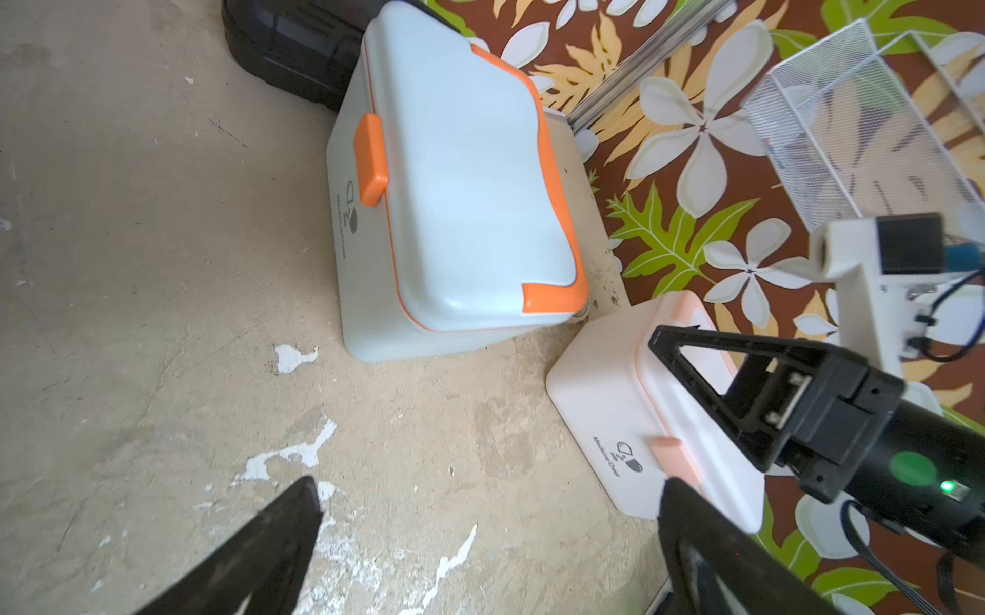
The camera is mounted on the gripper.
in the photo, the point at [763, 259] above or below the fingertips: Above
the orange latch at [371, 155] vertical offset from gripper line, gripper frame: 6.9 cm up
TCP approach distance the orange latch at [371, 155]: 16.2 cm
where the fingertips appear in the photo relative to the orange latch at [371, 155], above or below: Below
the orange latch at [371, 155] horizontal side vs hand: Left
